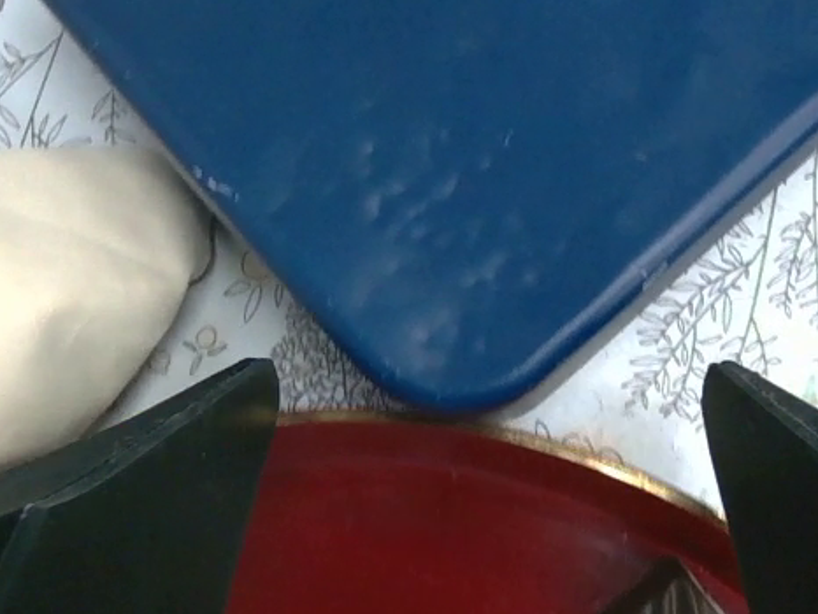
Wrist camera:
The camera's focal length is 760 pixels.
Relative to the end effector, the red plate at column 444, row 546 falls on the left.
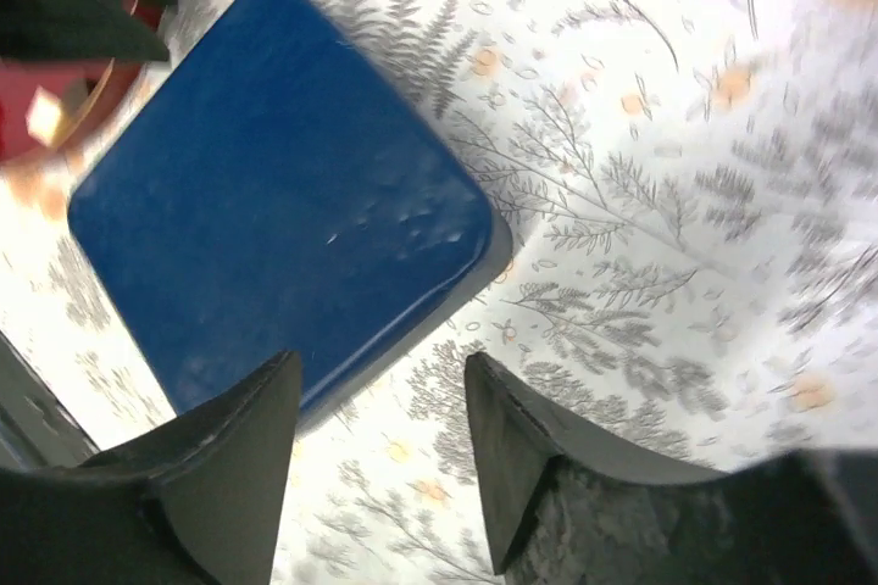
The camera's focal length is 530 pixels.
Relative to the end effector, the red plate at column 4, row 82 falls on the left.
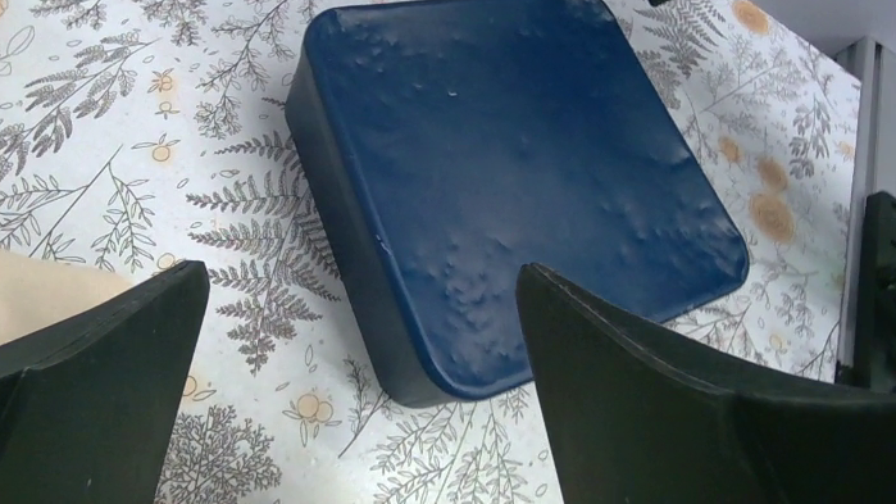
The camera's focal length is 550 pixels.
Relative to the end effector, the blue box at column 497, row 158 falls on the right.
